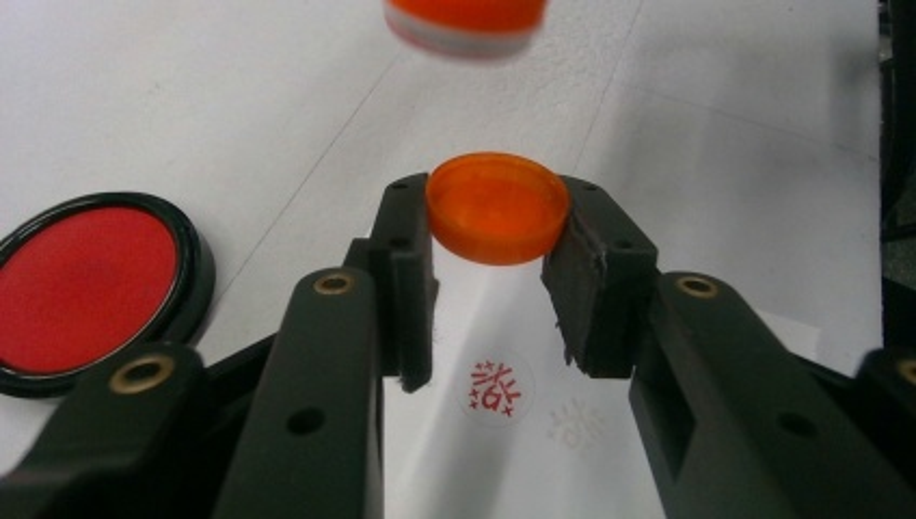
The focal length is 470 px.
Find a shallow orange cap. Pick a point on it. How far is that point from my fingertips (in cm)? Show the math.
Where the fingertips would meet: at (478, 239), depth ≈ 10.8 cm
Shallow orange cap: at (497, 200), depth ≈ 8.1 cm
Forward = object depth - fingertip depth = 8.1 - 10.8 = -2.7 cm
Right of the fingertips ≈ 0.2 cm
Down from the fingertips ≈ -0.6 cm
Total distance = sqrt(forward^2 + right^2 + down^2) = sqrt((-2.7)^2 + 0.2^2 + (-0.6)^2) = 2.8 cm
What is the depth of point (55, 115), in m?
0.193
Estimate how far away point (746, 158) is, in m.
0.183
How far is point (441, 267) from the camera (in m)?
0.159
